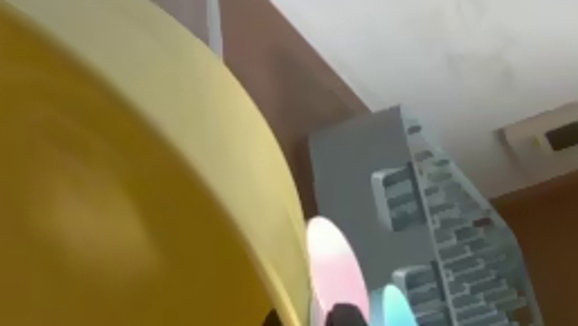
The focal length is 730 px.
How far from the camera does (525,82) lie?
981 millimetres

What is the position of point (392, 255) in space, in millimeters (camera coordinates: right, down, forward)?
(92, 80, 657)

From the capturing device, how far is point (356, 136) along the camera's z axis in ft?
2.365

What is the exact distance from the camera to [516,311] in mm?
1056

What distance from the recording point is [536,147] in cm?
114.0

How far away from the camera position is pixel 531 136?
1108 millimetres

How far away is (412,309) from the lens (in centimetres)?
63.4

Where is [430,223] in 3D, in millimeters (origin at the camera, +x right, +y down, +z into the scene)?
(127, 53, 657)

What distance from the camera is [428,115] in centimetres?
103.4

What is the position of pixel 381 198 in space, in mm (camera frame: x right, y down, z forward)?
(86, 32, 684)

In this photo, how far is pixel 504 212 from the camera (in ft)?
4.062

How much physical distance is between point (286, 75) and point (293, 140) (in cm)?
7.9

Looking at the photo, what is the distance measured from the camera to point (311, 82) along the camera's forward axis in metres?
0.810
